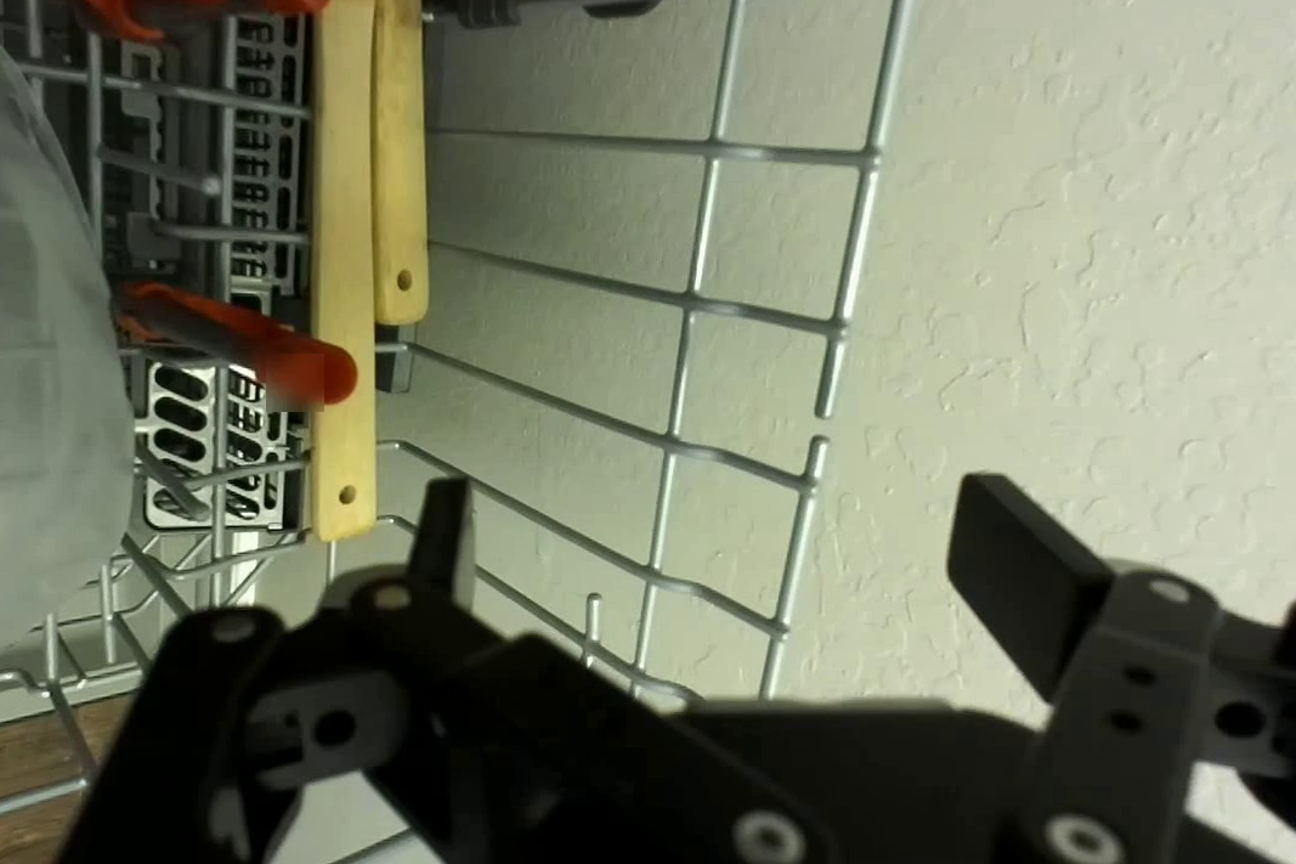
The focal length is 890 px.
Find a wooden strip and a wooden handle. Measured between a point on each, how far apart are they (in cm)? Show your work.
Wooden strip: pixel (345, 27), depth ≈ 28.1 cm
Wooden handle: pixel (399, 29), depth ≈ 29.9 cm
Gap in the image plane ≈ 1.6 cm
Depth gap = 29.9 − 28.1 = 1.8 cm
Distance = √(gap in the image plane² + depth gap²) = √(1.6² + 1.8²) = 2.4 cm
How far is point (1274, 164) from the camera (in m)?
0.263
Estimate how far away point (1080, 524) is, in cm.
30.6
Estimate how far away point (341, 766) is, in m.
0.116
